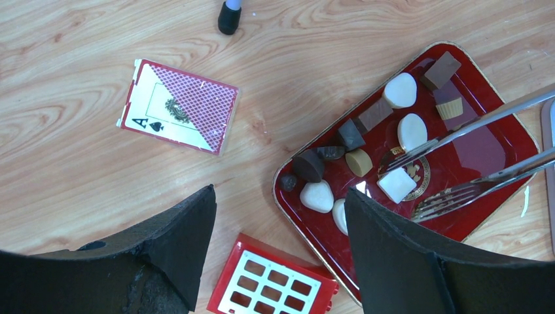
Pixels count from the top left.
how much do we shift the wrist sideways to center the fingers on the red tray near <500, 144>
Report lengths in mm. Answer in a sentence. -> Measured sideways from the fingers, the position of the red tray near <500, 144> is 232 mm to the right.
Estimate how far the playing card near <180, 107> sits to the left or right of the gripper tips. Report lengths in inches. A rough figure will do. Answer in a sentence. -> The sideways correction needed to align the end effector with the playing card near <180, 107> is 4 in to the left.
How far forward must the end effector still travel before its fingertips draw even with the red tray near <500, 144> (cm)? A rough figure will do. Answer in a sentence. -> Looking down the gripper's axis, the fingertips are behind the red tray near <500, 144> by 12 cm.
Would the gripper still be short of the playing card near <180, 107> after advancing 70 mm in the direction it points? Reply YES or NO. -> YES.
